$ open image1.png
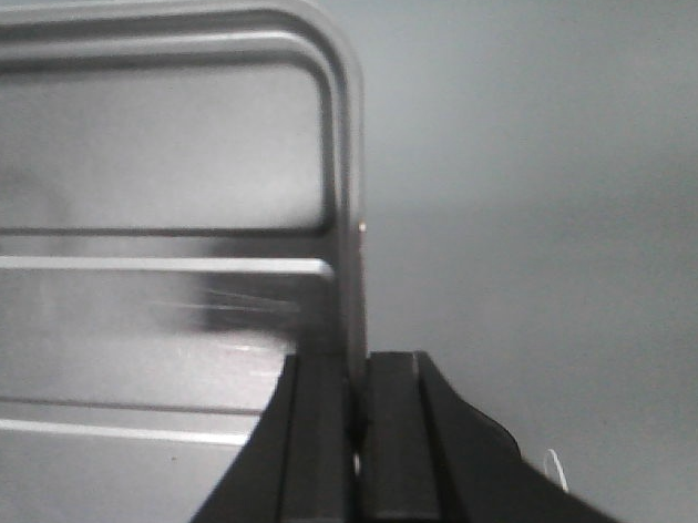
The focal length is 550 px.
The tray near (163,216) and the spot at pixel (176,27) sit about five centimetres from each other.
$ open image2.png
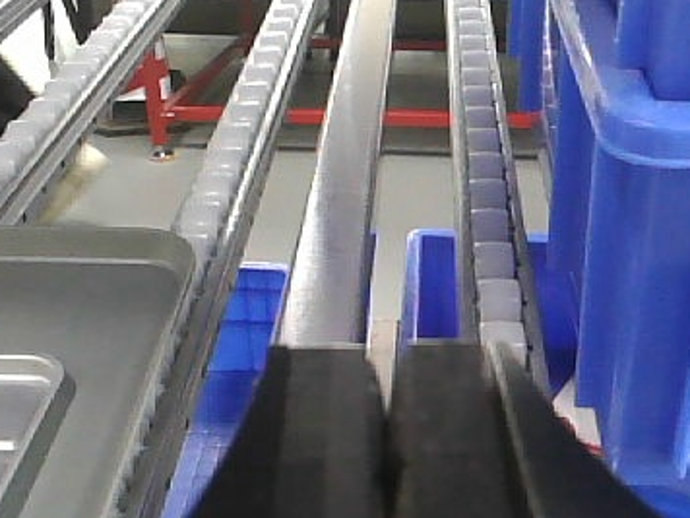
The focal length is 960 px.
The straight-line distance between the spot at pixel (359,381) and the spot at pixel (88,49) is seventy-eight centimetres.
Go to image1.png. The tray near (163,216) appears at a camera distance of fourteen centimetres.
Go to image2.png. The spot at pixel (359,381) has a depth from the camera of ten centimetres.
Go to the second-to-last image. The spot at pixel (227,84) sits thirteen centimetres from the camera.
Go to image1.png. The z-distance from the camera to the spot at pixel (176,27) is twelve centimetres.
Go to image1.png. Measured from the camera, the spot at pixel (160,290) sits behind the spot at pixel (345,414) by five centimetres.
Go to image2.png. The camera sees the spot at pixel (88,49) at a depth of eighty-two centimetres.
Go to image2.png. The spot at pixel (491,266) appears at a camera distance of fifty-four centimetres.
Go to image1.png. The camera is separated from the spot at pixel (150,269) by fourteen centimetres.
